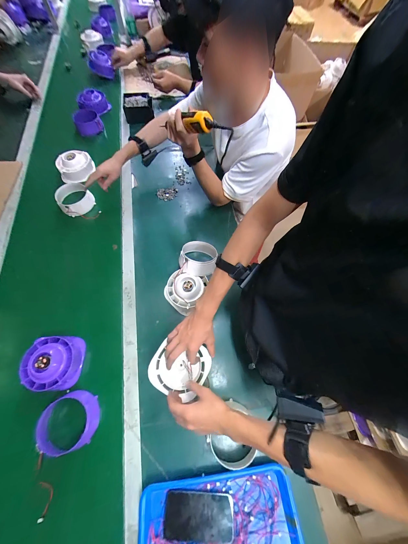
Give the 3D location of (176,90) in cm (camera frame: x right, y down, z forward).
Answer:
(-14.6, -95.2, 103.2)

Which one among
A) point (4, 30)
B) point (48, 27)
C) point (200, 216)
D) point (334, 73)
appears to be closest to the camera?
point (200, 216)

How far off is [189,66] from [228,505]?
1895 millimetres

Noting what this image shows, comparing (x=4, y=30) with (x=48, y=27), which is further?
(x=48, y=27)

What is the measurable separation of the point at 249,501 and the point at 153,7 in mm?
2209

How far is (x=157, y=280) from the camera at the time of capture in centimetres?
67.2

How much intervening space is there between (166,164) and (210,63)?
0.366 meters

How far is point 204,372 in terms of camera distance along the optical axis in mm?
500

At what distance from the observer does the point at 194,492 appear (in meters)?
0.438

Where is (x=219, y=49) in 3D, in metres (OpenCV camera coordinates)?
(0.044, -0.629, 0.556)

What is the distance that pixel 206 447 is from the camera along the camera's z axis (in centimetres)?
48.8

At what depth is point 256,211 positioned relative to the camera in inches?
14.17

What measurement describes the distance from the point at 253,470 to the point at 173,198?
34.34 inches

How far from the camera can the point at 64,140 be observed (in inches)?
34.40

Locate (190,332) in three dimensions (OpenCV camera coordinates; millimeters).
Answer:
(-32, 144, 470)

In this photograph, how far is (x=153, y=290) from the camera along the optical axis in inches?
25.84

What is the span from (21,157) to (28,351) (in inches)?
32.50

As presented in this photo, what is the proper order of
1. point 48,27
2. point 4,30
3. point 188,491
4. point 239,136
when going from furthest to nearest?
1. point 48,27
2. point 4,30
3. point 239,136
4. point 188,491

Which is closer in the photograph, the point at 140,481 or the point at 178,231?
the point at 140,481

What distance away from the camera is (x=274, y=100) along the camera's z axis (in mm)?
558

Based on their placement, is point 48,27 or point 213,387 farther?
point 48,27

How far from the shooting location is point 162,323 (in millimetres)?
608

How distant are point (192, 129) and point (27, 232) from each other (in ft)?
2.298
